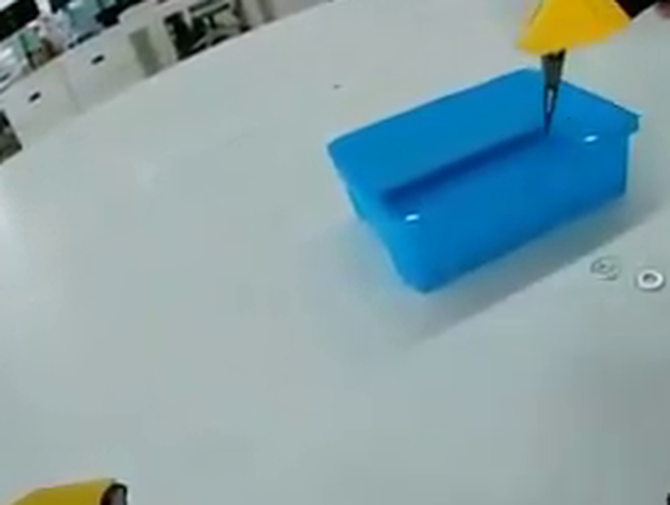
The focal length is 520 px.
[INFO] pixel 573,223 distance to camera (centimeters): 29.2
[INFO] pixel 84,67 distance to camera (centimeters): 214.1
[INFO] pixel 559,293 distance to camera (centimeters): 25.6
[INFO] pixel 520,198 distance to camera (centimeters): 27.0
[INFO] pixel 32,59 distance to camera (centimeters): 379.9
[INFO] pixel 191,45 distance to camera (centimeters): 368.8
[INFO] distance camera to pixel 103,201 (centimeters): 55.9
